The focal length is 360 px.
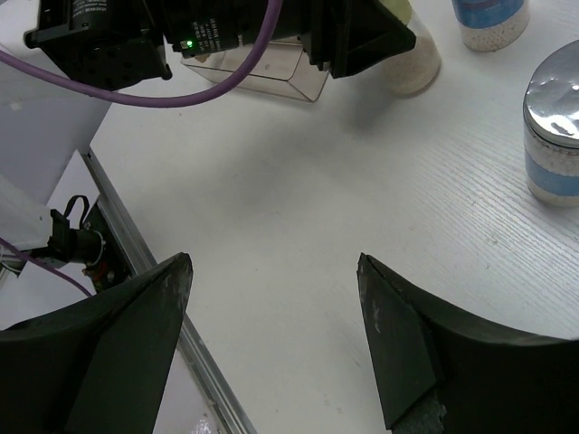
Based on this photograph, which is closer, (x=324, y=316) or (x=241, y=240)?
(x=324, y=316)

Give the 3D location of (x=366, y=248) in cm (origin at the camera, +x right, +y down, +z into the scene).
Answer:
(8.4, 2.8, 38.5)

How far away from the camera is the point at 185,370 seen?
49.6 cm

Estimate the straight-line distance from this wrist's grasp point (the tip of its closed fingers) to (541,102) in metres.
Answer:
0.17

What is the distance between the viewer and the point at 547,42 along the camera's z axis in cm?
32.1

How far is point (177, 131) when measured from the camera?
2.052 feet

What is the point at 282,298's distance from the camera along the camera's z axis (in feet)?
1.43

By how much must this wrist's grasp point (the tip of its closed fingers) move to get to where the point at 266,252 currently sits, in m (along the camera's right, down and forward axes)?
(-0.024, 0.023, 0.313)

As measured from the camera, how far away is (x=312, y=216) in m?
0.43

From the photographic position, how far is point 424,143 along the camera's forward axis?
0.37 meters

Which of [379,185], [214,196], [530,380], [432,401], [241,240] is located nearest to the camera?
[530,380]

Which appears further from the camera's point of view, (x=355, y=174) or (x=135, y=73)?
(x=355, y=174)

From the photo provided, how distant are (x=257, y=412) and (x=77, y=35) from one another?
1.367 ft

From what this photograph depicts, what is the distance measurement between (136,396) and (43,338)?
45 millimetres

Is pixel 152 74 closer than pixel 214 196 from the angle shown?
Yes

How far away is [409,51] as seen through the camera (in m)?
0.32

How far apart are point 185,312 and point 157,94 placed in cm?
42.7

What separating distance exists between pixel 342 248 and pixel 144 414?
1.039ft

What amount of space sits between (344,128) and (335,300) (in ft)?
0.67

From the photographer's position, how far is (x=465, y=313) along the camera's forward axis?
87mm

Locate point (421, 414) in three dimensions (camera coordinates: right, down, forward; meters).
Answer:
(0.031, 0.045, 0.082)

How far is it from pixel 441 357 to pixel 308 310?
1.140 ft

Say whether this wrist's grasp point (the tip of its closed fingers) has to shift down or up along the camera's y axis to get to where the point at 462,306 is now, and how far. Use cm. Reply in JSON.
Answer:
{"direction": "down", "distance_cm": 6.1}

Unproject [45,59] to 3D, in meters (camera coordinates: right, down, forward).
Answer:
(-0.177, -0.118, 0.253)

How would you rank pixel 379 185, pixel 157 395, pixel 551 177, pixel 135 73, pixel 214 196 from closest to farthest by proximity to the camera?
pixel 157 395, pixel 551 177, pixel 135 73, pixel 379 185, pixel 214 196

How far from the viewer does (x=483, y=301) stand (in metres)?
0.31

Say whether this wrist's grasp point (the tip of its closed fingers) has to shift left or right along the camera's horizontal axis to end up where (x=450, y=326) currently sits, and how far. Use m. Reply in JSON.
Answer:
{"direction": "right", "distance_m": 0.041}
